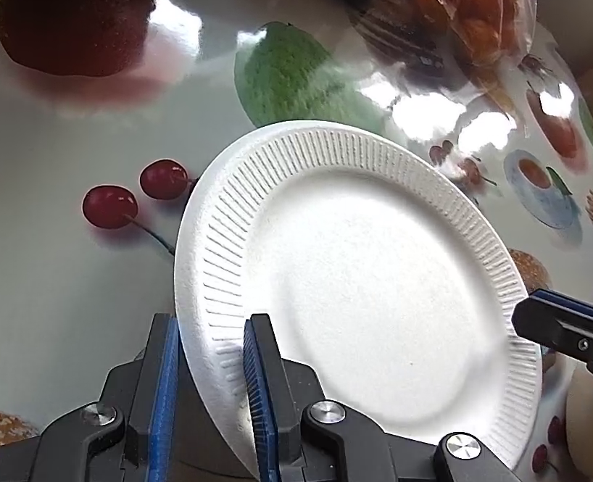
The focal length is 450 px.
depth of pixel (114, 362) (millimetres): 138
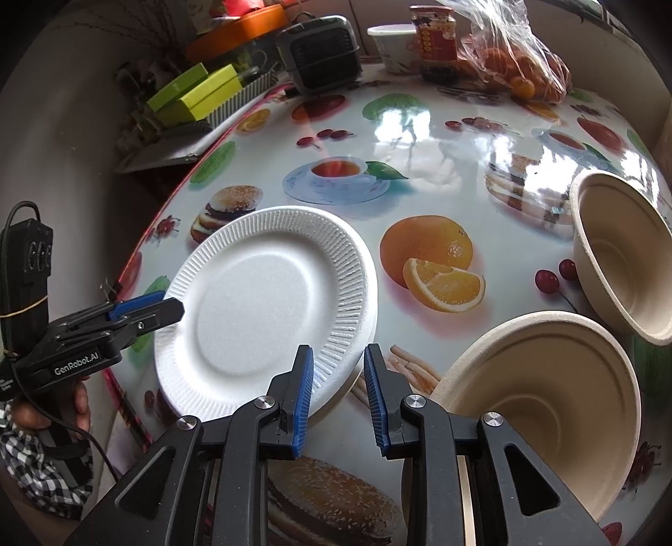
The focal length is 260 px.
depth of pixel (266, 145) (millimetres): 298
